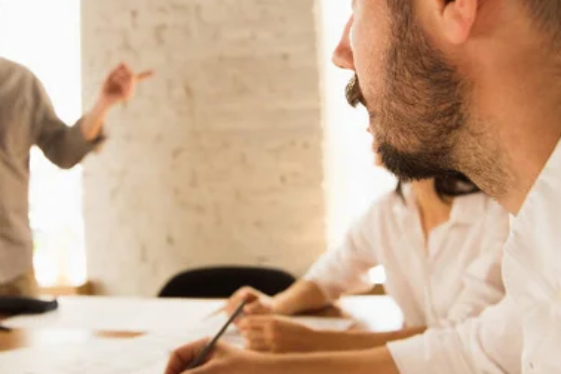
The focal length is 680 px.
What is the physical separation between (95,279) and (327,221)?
0.98m

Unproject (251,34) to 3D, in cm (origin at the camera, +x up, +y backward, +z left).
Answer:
(59, -263, 11)

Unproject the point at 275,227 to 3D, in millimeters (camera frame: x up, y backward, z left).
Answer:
(-156, -2645, 21)

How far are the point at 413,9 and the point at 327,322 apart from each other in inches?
31.8

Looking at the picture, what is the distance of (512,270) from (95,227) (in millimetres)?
2388

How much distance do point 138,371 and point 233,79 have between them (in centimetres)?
184

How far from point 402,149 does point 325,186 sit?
6.36 feet

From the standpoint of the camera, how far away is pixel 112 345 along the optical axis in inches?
42.9

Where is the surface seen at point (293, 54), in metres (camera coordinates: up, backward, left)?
(0.51, -2.61, -0.05)

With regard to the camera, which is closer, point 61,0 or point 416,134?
point 416,134

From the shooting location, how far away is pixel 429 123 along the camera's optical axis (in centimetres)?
63

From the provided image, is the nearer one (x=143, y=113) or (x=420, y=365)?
(x=420, y=365)

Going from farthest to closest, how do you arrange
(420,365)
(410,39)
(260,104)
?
(260,104)
(420,365)
(410,39)

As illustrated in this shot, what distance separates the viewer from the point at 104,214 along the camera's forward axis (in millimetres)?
2760

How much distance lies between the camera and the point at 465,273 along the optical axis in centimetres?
119

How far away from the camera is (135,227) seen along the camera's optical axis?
8.99 feet

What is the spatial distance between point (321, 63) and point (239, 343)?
1677mm

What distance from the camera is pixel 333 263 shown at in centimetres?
152

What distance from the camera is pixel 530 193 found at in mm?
552

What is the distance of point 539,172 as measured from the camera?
1.94 ft

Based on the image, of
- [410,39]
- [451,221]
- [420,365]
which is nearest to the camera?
[410,39]

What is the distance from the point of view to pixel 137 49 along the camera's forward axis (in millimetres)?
2714

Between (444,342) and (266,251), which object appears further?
(266,251)
